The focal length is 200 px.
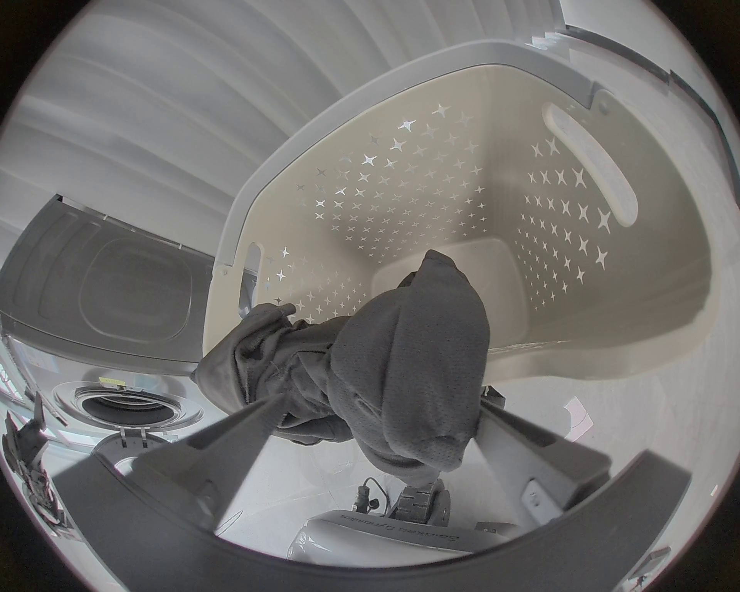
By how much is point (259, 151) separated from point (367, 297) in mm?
540

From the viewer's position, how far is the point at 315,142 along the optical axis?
19.4cm

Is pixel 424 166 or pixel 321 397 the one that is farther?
pixel 424 166

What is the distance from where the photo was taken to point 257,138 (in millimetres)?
422

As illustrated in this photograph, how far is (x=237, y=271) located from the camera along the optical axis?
0.23 meters

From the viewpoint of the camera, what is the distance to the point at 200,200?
0.46 meters

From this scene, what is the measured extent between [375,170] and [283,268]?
0.19 metres

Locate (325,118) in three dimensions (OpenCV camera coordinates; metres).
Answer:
(-0.048, -0.190, 0.167)

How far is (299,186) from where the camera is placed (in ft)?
0.82

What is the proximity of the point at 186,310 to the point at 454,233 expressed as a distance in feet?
2.01

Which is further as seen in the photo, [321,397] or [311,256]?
[311,256]

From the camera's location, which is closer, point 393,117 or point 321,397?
point 321,397

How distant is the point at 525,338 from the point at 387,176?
1.156 feet

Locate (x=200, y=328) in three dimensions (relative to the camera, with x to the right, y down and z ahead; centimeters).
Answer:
(-38.4, 7.4, 36.4)

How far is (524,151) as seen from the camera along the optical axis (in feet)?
0.49

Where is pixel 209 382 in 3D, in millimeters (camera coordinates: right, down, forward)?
(-129, 70, 126)

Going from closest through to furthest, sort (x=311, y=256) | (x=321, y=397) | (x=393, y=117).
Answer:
(x=321, y=397), (x=393, y=117), (x=311, y=256)

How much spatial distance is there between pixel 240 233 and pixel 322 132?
0.556 ft

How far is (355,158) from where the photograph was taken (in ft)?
0.71

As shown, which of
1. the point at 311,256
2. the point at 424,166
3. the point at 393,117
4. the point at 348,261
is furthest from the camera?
the point at 348,261

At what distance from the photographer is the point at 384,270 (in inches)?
19.41

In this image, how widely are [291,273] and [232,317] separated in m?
0.12

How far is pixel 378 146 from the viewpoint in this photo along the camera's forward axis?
0.20 metres
